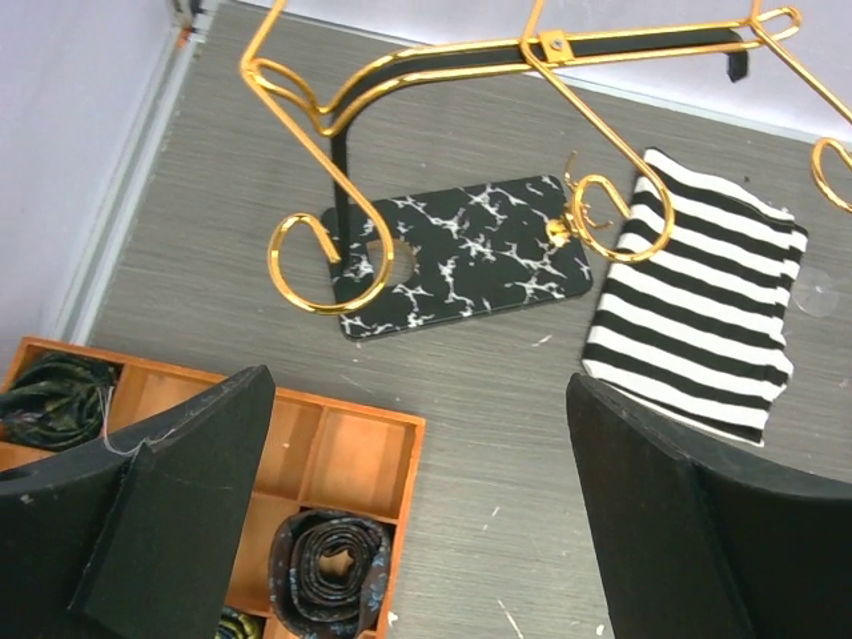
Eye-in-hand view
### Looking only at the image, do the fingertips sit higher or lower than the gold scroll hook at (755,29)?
lower

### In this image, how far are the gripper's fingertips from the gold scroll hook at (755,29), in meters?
0.317

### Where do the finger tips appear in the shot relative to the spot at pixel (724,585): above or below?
above

